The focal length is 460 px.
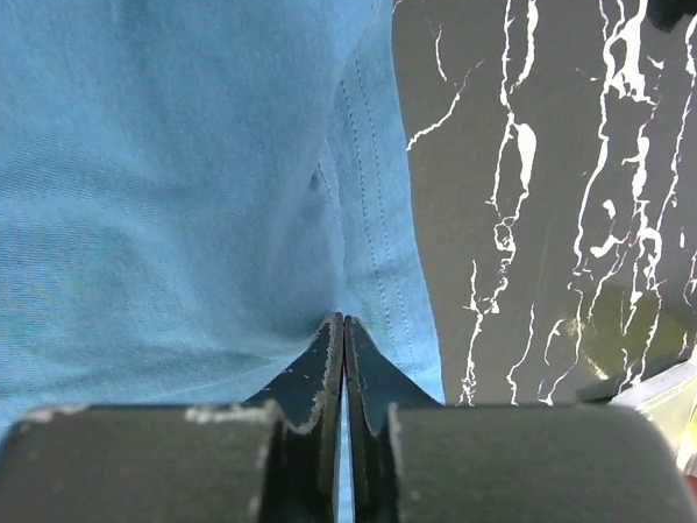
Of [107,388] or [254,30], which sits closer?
[254,30]

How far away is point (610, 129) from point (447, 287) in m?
0.099

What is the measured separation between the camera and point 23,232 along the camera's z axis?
0.111 meters

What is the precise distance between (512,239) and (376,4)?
113 millimetres

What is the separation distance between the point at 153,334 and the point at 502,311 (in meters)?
0.152

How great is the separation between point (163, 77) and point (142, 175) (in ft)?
0.080

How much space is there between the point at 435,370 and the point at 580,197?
0.334 feet

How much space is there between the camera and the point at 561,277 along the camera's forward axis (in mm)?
221

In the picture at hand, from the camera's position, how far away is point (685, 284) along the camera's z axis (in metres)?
0.268

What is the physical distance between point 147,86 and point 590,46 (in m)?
0.163

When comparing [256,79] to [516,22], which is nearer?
[256,79]

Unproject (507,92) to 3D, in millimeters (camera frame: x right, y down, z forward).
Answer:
(59, -63, 170)

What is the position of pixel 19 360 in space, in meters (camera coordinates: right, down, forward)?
(-0.088, 0.027, 0.121)

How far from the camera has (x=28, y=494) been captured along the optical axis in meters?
0.030

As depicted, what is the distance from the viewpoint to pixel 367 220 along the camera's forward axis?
15.8cm

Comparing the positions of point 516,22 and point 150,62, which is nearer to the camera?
point 150,62

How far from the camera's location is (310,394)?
8.4cm

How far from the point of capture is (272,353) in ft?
0.504

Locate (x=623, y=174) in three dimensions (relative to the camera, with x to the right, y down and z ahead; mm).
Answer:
(128, -41, 211)

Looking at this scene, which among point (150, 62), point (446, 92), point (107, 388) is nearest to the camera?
point (150, 62)

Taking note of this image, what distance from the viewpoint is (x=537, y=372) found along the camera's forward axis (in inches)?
9.51

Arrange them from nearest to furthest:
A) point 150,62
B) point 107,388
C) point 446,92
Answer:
1. point 150,62
2. point 107,388
3. point 446,92

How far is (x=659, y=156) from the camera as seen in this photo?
216 mm
